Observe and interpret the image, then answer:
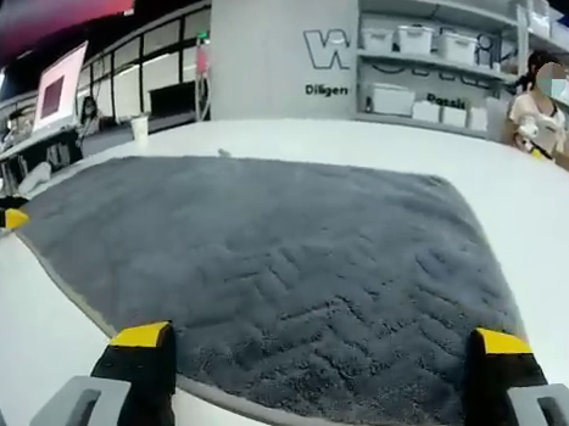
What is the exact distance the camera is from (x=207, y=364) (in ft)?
0.33

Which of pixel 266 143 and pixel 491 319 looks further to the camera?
pixel 266 143

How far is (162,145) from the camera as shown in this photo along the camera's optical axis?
656 millimetres

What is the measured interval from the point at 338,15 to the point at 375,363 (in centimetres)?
300.3

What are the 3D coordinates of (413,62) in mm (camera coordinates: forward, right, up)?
(1924, 1183, 1451)

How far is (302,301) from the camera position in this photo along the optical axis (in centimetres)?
13.1

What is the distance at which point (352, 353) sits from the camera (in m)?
0.10

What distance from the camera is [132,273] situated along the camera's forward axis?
0.15 metres

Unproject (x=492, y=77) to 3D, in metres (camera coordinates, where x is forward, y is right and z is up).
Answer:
(1.525, 1.846, 1.270)

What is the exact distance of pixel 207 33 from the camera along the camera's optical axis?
3089 mm

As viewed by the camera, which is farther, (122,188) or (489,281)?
(122,188)

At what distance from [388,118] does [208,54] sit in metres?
2.18

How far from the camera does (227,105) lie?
9.363 ft

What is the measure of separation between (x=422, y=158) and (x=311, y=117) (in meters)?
2.47

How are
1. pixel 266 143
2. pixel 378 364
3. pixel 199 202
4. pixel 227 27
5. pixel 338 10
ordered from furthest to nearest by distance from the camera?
pixel 227 27 > pixel 338 10 > pixel 266 143 > pixel 199 202 > pixel 378 364

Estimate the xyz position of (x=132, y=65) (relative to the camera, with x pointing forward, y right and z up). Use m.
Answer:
(3.703, -3.004, 2.786)

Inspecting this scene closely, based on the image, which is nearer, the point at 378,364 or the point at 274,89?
the point at 378,364

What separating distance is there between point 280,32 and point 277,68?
0.45 meters

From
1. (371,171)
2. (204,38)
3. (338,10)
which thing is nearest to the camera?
(371,171)

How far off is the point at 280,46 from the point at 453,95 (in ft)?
6.39

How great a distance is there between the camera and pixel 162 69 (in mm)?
3563

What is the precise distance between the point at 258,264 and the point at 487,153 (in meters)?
0.72

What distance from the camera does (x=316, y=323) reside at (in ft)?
0.39
